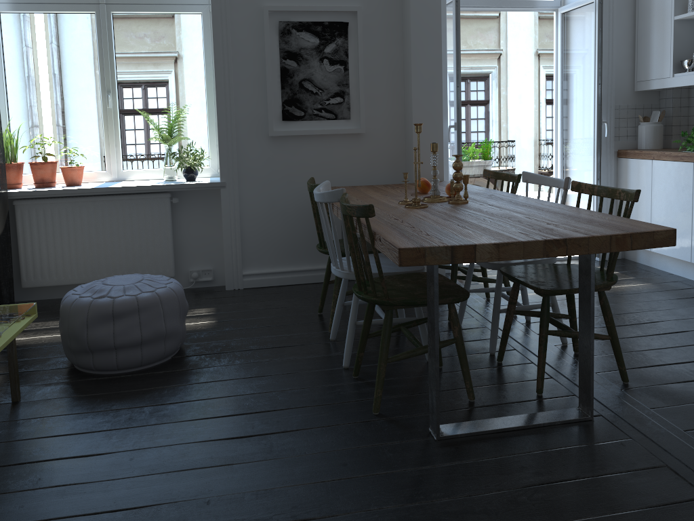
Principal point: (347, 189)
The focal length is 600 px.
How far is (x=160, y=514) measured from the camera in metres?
1.74

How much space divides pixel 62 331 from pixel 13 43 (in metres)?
2.49

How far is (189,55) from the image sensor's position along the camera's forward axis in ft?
14.8

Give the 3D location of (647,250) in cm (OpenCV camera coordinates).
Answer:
(228, 47, 453)

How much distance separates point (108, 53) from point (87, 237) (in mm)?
1360

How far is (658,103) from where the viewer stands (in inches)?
187

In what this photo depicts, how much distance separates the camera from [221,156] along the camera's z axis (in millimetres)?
4127

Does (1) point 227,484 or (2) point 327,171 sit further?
(2) point 327,171

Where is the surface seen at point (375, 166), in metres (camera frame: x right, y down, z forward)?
(0.21, -0.17, 4.36)

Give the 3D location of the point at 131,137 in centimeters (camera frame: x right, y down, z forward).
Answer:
(-162, -39, 449)

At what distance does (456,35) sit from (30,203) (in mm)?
3138

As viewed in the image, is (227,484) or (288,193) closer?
(227,484)

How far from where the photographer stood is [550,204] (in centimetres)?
284

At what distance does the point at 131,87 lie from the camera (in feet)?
14.6

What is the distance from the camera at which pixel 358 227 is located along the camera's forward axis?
2.54m

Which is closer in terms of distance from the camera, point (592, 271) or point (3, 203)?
point (592, 271)

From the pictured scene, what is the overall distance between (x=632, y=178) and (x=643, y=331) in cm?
176

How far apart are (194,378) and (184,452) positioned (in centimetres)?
65

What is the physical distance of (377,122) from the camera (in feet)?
14.2

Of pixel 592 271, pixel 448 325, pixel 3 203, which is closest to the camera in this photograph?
pixel 592 271

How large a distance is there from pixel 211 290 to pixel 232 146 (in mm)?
1031

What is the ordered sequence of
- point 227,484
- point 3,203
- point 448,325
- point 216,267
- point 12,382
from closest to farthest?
point 227,484
point 12,382
point 448,325
point 3,203
point 216,267

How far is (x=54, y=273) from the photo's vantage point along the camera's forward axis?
4.04 meters
